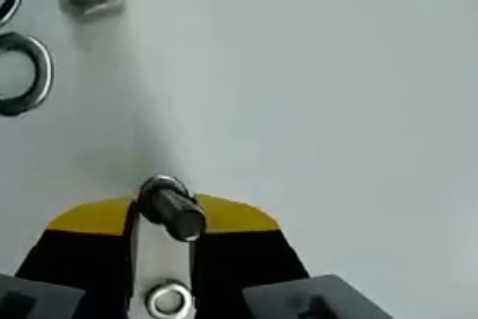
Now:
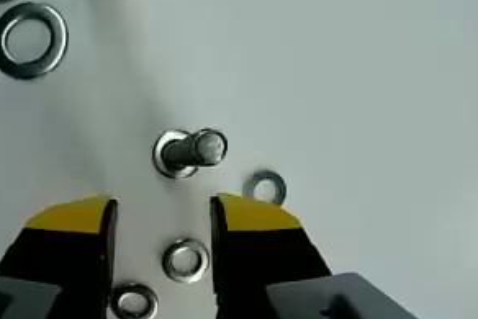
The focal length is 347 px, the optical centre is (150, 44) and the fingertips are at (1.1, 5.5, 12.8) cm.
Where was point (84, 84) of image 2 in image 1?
[69, 121]
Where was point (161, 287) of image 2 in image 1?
out of view
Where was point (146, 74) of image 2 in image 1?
[135, 109]
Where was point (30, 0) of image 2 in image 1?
[14, 30]
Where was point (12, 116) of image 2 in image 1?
out of view
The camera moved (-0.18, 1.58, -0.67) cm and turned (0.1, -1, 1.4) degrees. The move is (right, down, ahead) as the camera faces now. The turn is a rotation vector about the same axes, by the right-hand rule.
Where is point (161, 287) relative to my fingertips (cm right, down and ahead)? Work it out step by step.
Same point in image 1: out of view, so can't triangulate
Depth ~ 11.4 cm
Right of the camera ~ 0.4 cm
Down from the camera ~ 9.8 cm
Offset = (right, down, depth) - fingertips = (0.4, 9.8, 11.4) - (1.1, 5.5, 12.8) = (-0.7, 4.3, -1.4) cm
Between the fingers? no
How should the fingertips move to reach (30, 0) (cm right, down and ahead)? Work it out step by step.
Same point in image 1: (14, 30)
Lens distortion: small
Without the rotation = (14, 30) rotated by (-0.1, 1, -1.4) degrees = (21, 34)
Shift in y = 34 - 0 = 34 px
Pixels from centre = 34 - 44 = -10 px
Depth = (focal length * move down - pixels from centre * move ahead) / shift = (347 * 1.58 - (-10) * (-0.67)) / 34 = (548.26 - 6.7) / 34 = 541.56 / 34 = 15.9 cm
Right of the camera ~ -5.8 cm
Down from the camera ~ -2.1 cm
Offset = (right, down, depth) - fingertips = (-5.8, -2.1, 15.9) - (1.1, 5.5, 12.8) = (-6.9, -7.6, 3.1) cm
Between the fingers? no
